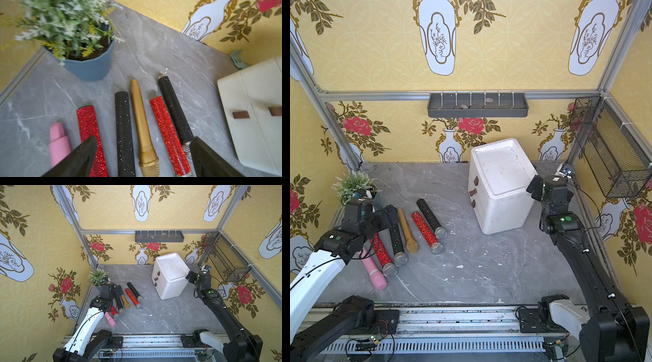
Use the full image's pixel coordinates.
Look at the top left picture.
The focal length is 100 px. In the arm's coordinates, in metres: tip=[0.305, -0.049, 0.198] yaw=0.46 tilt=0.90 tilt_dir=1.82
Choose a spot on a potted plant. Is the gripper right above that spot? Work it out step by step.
Potted plant: pixel (90, 67)
Spot straight below the gripper: (124, 135)
Error right in the image ~ -0.088 m
Error up in the image ~ 0.123 m
Image right, in the arm's axes = (cos(yaw), sin(yaw)) = (cos(0.46), sin(0.46)) = (0.896, 0.444)
Image up, in the arm's axes = (-sin(yaw), cos(yaw)) = (-0.444, 0.896)
Move = error right * image right + error up * image up = -0.088 * (0.896, 0.444) + 0.123 * (-0.444, 0.896) = (-0.133, 0.071) m
Goal = tip + move = (0.305, -0.049) + (-0.133, 0.071) = (0.172, 0.022) m
Length of the move = sqrt((-0.133)**2 + 0.071**2) = 0.151 m
Lined up (within 0.02 m)? 0.151 >= 0.02, so no
